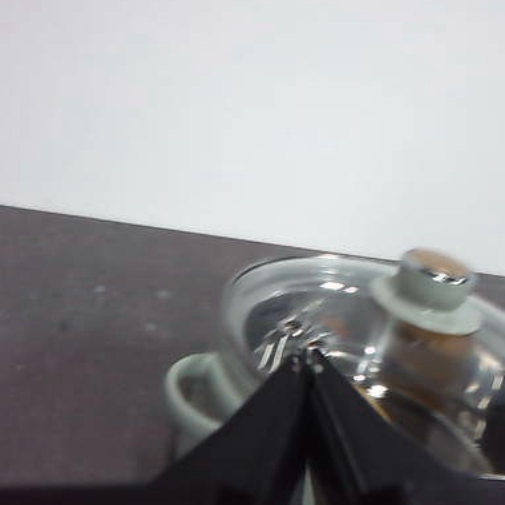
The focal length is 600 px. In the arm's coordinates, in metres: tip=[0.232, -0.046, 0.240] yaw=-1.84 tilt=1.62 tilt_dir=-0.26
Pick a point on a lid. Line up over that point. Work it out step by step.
Lid: pixel (409, 372)
Going straight down, the gripper lands: below the picture
Error right in the picture ≈ 0.097 m
Error up in the picture ≈ 0.225 m
Picture right, in the arm's axes = (cos(yaw), sin(yaw)) = (cos(-1.84), sin(-1.84)) = (-0.266, -0.964)
Picture up, in the arm's axes = (-sin(yaw), cos(yaw)) = (0.964, -0.266)
Move = error right * picture right + error up * picture up = 0.097 * (-0.266, -0.964) + 0.225 * (0.964, -0.266) = (0.191, -0.153) m
Goal = tip + move = (0.232, -0.046) + (0.191, -0.153) = (0.423, -0.199) m
Distance to move = sqrt(0.191^2 + (-0.153)^2) = 0.245 m
Lined up to begin with (within 0.02 m)? 0.245 >= 0.02, so no
